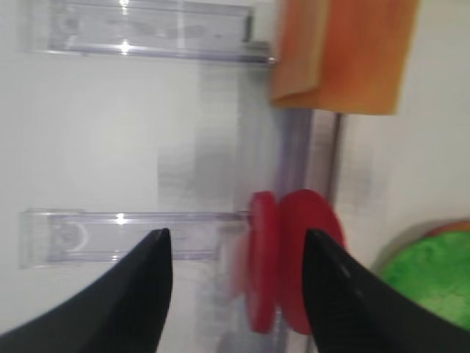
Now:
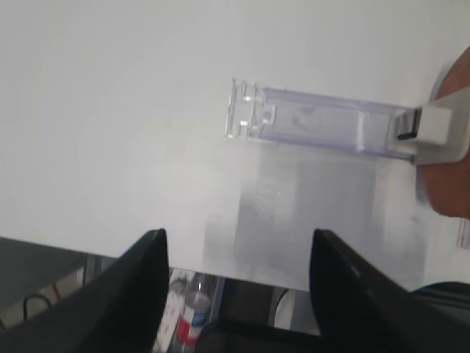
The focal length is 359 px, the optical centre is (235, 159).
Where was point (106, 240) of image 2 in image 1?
out of view
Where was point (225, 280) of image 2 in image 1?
out of view
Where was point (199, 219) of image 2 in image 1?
out of view
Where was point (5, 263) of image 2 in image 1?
out of view
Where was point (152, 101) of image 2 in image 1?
out of view
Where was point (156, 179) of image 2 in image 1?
out of view
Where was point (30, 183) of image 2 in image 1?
out of view
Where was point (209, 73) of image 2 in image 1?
out of view
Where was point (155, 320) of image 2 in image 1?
on the gripper
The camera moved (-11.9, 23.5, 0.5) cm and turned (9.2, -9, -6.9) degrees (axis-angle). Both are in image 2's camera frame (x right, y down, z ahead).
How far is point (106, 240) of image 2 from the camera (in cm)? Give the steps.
In image 1: out of view, so can't triangulate
Depth by eye ≈ 24.6 cm
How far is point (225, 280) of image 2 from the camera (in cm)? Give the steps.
In image 1: out of view, so can't triangulate
Depth by eye ≈ 25.1 cm
